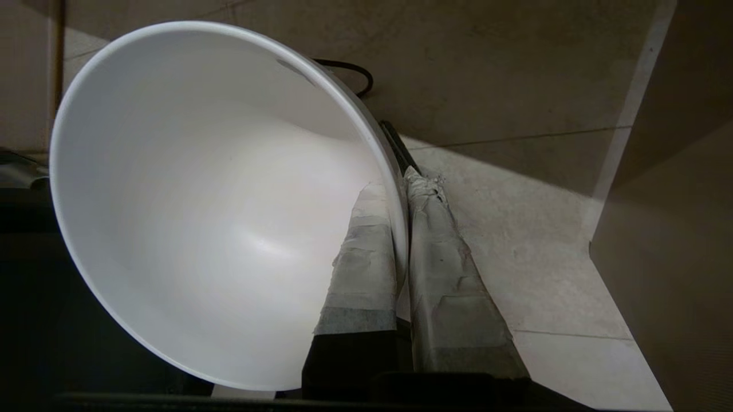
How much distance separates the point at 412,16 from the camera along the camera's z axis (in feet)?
2.081

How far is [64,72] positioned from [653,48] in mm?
1324

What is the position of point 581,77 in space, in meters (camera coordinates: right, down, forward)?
(0.324, -0.197, 0.554)

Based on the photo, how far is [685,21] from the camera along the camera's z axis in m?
0.413

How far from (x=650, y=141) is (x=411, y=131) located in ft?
1.169

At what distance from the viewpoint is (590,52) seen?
54.4cm

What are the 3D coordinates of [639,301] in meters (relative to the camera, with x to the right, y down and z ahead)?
(0.245, 0.084, 0.330)

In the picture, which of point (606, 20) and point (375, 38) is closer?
point (606, 20)

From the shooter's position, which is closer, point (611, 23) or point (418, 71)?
point (611, 23)

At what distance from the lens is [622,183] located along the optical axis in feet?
1.551

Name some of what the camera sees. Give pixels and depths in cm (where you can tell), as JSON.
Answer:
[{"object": "floor", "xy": [532, 252], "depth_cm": 62.5}, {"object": "dish", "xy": [217, 217]}]

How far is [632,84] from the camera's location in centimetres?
53.1

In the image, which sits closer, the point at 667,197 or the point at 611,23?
the point at 667,197

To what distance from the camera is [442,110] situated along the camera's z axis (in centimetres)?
64.1

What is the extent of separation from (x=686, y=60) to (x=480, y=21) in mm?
301

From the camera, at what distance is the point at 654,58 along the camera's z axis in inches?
20.32

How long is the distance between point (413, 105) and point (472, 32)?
0.149 meters

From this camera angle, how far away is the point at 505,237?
0.638m
